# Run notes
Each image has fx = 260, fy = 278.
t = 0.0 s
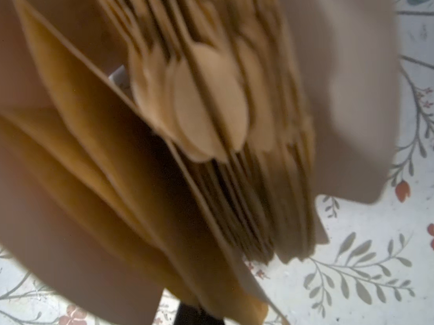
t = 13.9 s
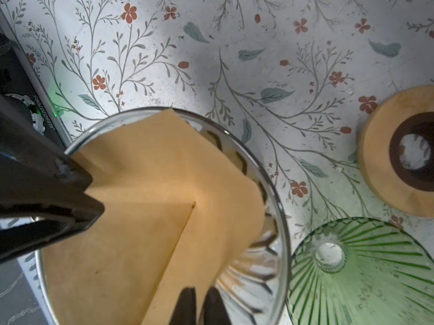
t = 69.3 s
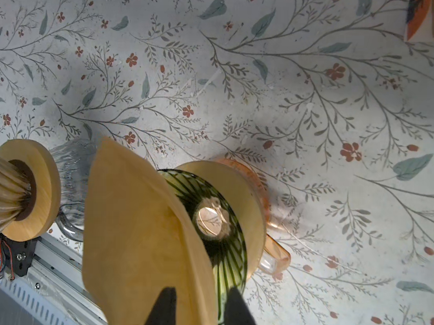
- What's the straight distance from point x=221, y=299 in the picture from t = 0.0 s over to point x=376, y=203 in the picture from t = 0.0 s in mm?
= 115
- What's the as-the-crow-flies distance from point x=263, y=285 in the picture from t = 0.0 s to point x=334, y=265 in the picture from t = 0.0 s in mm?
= 41
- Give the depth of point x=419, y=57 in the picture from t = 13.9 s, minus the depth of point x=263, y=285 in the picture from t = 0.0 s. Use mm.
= 94
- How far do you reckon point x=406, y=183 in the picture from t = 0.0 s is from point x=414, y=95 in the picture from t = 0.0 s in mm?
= 44
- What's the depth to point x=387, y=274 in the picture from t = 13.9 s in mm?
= 210
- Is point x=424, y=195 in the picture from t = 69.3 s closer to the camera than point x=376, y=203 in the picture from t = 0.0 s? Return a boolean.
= False
